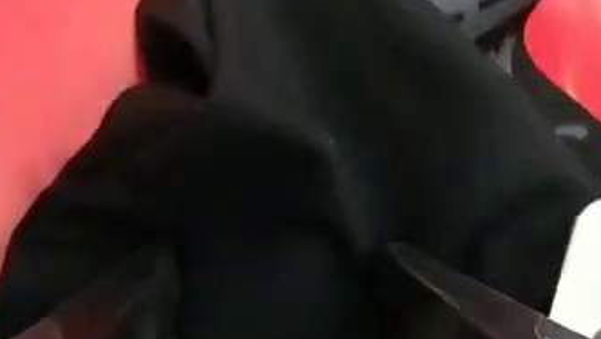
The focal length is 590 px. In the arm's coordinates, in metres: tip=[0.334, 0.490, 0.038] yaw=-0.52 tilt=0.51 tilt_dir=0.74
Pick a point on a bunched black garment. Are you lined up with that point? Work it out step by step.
Bunched black garment: pixel (323, 165)
Spot straight below the gripper: (273, 273)
Gap right in the image ≈ 0.006 m
Gap up in the image ≈ 0.018 m
Image right, in the arm's axes = (cos(yaw), sin(yaw)) = (cos(-0.52), sin(-0.52)) = (0.868, -0.497)
Image up, in the arm's axes = (-sin(yaw), cos(yaw)) = (0.497, 0.868)
Move = gap right * image right + gap up * image up = 0.006 * (0.868, -0.497) + 0.018 * (0.497, 0.868) = (0.014, 0.013) m
Goal = tip + move = (0.334, 0.490) + (0.014, 0.013) = (0.348, 0.503) m
Length of the move = sqrt(0.014^2 + 0.013^2) = 0.019 m
Lined up (within 0.02 m)? 0.019 < 0.02, so yes
